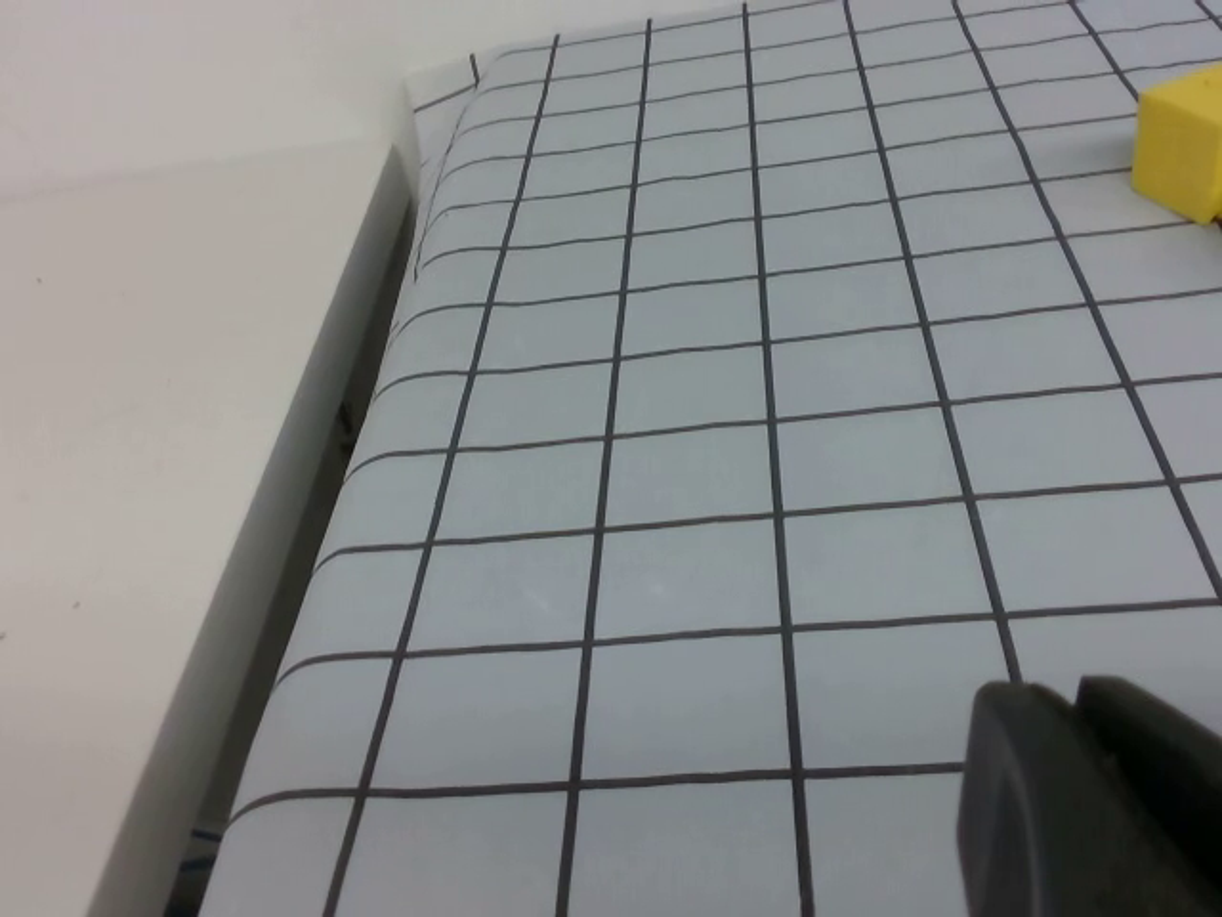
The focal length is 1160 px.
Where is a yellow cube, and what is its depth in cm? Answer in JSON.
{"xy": [1184, 144], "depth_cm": 36.9}
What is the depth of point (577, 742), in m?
0.26
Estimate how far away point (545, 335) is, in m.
0.39
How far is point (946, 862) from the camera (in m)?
0.22
